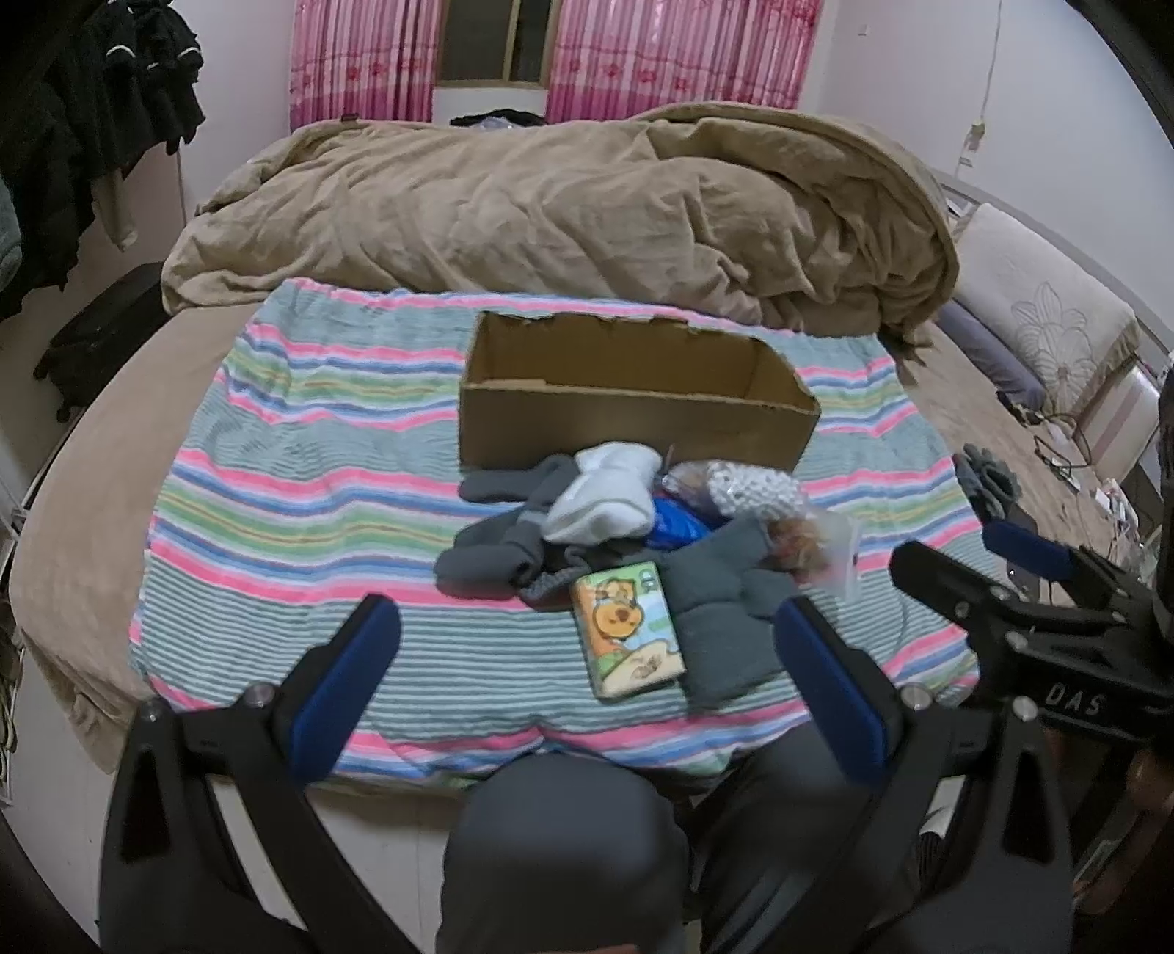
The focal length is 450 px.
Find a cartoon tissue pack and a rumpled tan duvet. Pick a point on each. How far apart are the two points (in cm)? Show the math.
Cartoon tissue pack: at (629, 632), depth ~ 21.7 cm
Rumpled tan duvet: at (573, 213), depth ~ 47.1 cm
Gap in the image plane ~ 39.0 cm
Depth gap = 47.1 - 21.7 = 25.4 cm
Straight-line distance = sqrt(gap in the image plane**2 + depth gap**2) = sqrt(39.0**2 + 25.4**2) = 46.5 cm
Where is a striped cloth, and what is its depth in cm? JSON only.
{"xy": [295, 469], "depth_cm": 29.6}
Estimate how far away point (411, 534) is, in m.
0.261
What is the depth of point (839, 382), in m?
0.486
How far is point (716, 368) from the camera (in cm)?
39.4
